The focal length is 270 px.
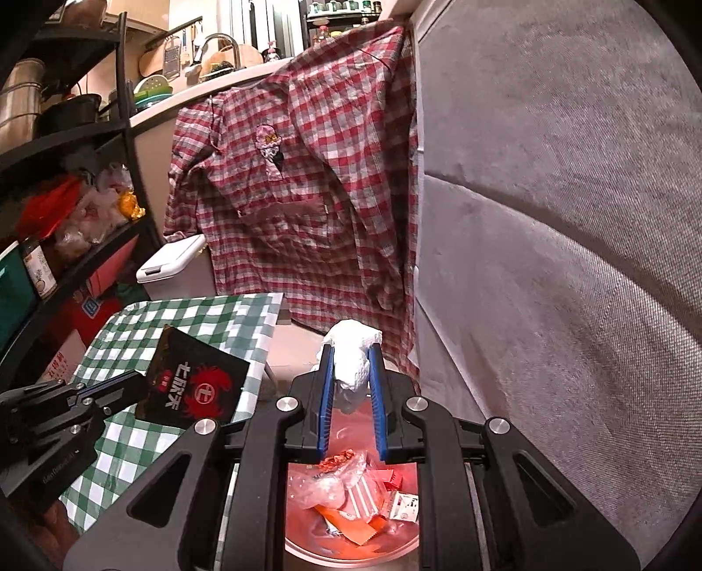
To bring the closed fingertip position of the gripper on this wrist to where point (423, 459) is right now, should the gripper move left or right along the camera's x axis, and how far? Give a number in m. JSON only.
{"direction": "right", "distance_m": 0.018}

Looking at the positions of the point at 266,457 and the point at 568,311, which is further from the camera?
the point at 568,311

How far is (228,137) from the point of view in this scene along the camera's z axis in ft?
2.008

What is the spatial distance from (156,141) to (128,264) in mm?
442

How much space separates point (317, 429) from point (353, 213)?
45.0 cm

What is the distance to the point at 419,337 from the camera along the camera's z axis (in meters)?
0.421

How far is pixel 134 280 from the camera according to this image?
758 millimetres

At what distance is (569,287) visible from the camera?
108 millimetres

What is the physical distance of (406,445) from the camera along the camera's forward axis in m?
0.062

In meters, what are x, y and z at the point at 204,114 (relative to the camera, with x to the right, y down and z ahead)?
(-0.435, -0.515, 0.589)

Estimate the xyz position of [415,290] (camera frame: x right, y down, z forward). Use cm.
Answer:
(10.6, 0.3, 43.4)

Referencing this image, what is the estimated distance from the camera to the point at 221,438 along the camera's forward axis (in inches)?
2.44

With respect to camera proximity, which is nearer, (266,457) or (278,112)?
(266,457)

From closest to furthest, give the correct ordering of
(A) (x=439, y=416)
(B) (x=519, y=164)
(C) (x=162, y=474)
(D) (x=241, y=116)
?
(C) (x=162, y=474), (A) (x=439, y=416), (B) (x=519, y=164), (D) (x=241, y=116)

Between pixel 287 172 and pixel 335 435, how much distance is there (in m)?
0.577

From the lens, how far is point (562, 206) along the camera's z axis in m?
0.105

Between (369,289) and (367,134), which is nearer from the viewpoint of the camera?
(367,134)

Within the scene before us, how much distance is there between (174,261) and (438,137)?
0.713 meters

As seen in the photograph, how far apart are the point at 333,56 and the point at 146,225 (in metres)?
0.801

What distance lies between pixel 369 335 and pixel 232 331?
360 mm

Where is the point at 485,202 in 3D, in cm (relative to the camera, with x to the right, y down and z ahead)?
(11.1, -7.1, 19.5)

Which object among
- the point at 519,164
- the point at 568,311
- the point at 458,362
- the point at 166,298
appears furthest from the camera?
the point at 166,298

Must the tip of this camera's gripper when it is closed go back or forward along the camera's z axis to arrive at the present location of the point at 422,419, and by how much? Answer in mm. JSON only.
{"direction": "back", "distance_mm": 61}

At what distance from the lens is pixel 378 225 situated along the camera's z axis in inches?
17.17

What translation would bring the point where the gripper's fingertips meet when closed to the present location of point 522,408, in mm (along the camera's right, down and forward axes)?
(121, 49, 20)

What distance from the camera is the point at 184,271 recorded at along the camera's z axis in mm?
671

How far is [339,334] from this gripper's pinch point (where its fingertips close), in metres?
0.016
